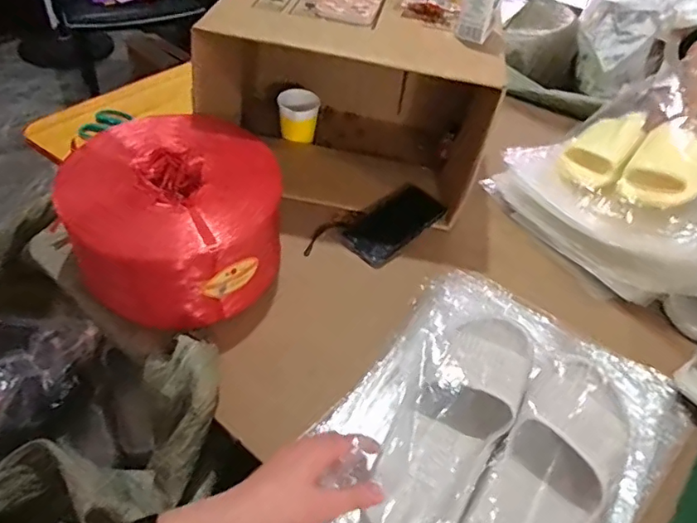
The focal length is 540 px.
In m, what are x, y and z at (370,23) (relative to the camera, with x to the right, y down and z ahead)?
(0.032, -0.334, 0.763)

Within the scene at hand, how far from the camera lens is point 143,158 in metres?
0.693

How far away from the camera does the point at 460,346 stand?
577 millimetres

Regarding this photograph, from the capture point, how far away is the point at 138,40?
97.43 inches

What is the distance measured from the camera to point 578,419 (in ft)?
1.779

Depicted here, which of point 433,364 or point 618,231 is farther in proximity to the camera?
point 618,231

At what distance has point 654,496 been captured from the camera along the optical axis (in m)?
0.554

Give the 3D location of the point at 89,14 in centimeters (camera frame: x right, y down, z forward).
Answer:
(-91.0, -86.6, 191.6)

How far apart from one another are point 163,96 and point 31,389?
2.210 ft

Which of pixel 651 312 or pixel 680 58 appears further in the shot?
pixel 680 58

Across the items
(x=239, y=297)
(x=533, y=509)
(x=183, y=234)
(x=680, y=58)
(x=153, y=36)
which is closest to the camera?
(x=533, y=509)

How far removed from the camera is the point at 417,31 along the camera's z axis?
77.1 cm

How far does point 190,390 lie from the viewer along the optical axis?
0.579 metres

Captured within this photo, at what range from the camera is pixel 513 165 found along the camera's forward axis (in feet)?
2.925

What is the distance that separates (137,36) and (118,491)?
2377 mm

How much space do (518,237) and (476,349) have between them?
1.050ft

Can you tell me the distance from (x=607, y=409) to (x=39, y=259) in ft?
2.399

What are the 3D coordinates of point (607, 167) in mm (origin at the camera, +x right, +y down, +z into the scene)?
(420, -153, 871)

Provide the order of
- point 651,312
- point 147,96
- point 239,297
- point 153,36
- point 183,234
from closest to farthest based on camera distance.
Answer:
point 183,234, point 239,297, point 651,312, point 147,96, point 153,36

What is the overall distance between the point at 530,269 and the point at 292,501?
51.1 centimetres

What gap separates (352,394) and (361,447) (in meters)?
0.086

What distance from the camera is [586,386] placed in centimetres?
57.1

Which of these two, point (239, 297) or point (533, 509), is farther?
point (239, 297)
